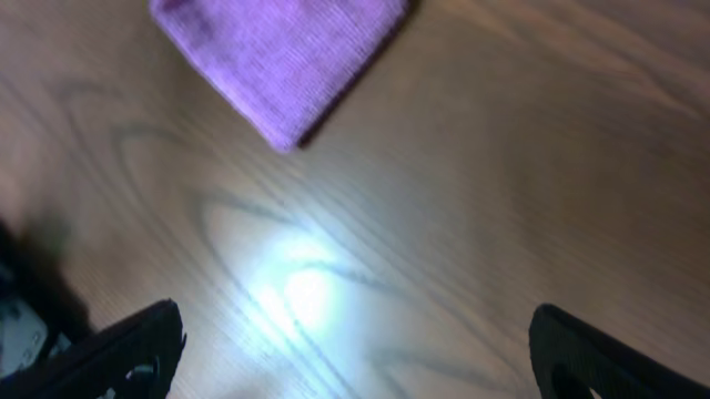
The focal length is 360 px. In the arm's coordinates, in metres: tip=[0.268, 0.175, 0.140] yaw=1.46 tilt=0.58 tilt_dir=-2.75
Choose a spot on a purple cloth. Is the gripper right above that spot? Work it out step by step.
Purple cloth: pixel (280, 51)
Spot straight below the gripper: (421, 265)
Offset right in the image ≈ -0.091 m
Offset up in the image ≈ 0.146 m
Image right, in the arm's axes = (cos(yaw), sin(yaw)) = (cos(1.46), sin(1.46)) = (0.111, 0.994)
Image up, in the arm's axes = (-sin(yaw), cos(yaw)) = (-0.994, 0.111)
Move = offset right × image right + offset up × image up = -0.091 × (0.111, 0.994) + 0.146 × (-0.994, 0.111) = (-0.155, -0.074) m
Target = tip + move = (0.268, 0.175) + (-0.155, -0.074) = (0.113, 0.101) m
Length of the move = √((-0.155)² + (-0.074)²) = 0.172 m
Lined up (within 0.02 m)? 0.172 ≥ 0.02, so no
